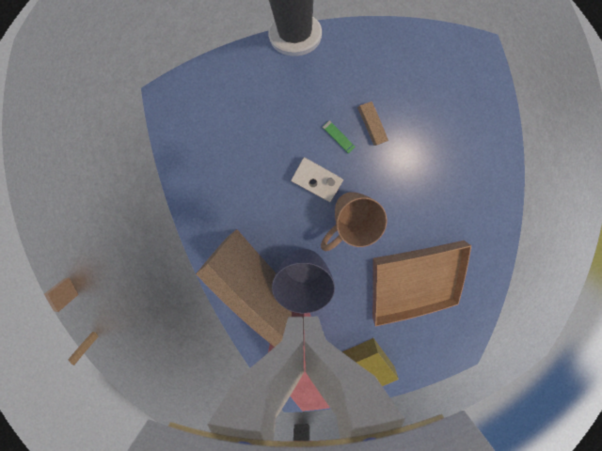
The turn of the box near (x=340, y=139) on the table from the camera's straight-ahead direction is 50°.
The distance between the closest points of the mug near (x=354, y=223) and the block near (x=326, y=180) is 1.2cm.
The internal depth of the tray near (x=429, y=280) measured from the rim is 2.7cm.
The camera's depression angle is 71°.
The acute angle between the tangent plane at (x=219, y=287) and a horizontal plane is 1°.
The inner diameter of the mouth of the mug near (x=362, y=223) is 7.2cm.
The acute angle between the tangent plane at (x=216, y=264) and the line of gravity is 0°.
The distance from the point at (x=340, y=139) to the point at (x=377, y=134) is 6.1cm.
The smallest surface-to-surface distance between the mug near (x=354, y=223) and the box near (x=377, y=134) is 8.5cm.
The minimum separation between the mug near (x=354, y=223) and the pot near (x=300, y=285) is 1.8cm.
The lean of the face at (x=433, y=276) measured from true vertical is 90°.
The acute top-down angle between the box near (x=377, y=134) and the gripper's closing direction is 67°.
